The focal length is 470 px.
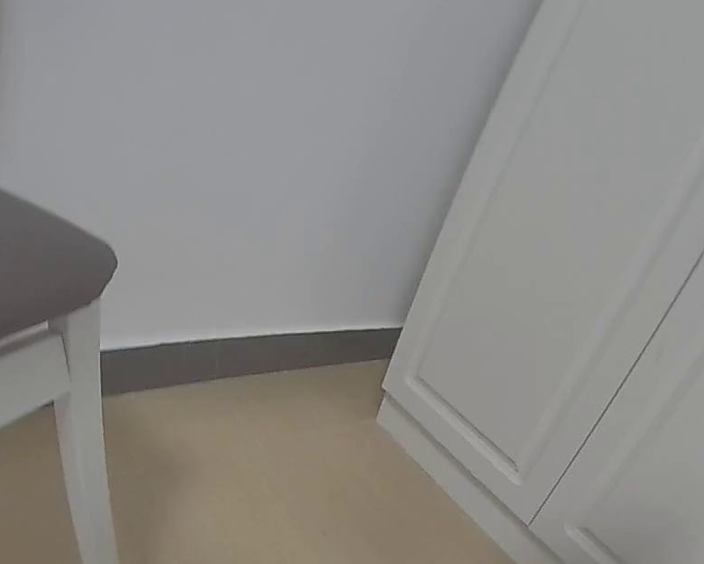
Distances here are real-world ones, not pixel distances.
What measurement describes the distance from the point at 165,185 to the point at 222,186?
0.09m

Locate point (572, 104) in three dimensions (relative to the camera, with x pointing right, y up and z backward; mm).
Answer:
(292, 269, -631)

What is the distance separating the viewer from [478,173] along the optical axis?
756mm

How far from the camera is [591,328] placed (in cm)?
57.9

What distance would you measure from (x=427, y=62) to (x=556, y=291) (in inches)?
19.89

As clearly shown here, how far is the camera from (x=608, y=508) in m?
0.53

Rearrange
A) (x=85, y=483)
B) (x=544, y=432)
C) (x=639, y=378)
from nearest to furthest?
(x=85, y=483) < (x=639, y=378) < (x=544, y=432)

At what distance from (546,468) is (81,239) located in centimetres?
62.9

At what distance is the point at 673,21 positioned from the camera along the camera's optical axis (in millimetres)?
517

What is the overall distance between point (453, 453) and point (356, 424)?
23.6 centimetres

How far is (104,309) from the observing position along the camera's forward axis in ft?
2.50

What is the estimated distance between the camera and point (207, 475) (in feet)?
2.32

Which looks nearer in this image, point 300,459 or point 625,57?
point 625,57

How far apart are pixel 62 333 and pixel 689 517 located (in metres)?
0.67

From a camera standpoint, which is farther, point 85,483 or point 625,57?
point 625,57

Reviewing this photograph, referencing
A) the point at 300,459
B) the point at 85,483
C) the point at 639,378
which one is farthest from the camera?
the point at 300,459

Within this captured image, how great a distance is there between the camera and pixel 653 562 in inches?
18.04

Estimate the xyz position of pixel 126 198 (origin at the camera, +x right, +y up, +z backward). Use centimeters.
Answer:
(-33.2, 13.3, -71.6)

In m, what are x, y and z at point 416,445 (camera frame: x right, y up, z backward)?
(0.115, -0.306, -0.856)

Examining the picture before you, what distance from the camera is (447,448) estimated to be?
77.5 cm

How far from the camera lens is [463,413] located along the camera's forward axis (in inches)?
29.55

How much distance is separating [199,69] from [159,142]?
114mm

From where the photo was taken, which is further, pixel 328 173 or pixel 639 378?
pixel 328 173
